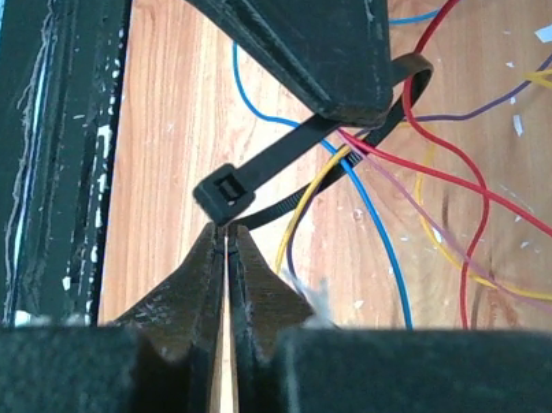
<question>The spot at pixel [89, 197] nearer to the lens than the spot at pixel [326, 291]? Yes or no?</question>
<answer>no</answer>
<question>I want to know how far the spot at pixel [96, 338] is from the camera.</question>
<answer>Roughly 34 mm from the viewpoint.</answer>
<question>which of the spot at pixel [434, 54] and the spot at pixel [199, 81] does the camera see from farther away</question>
<answer>The spot at pixel [199, 81] lies farther out.</answer>
<question>Quick sanity check: the spot at pixel [369, 166] more than 330 mm out from the camera? Yes or no?</question>
<answer>no</answer>
<question>Depth of the spot at pixel [411, 320] from the viewer?</question>
<answer>231 mm or so.</answer>
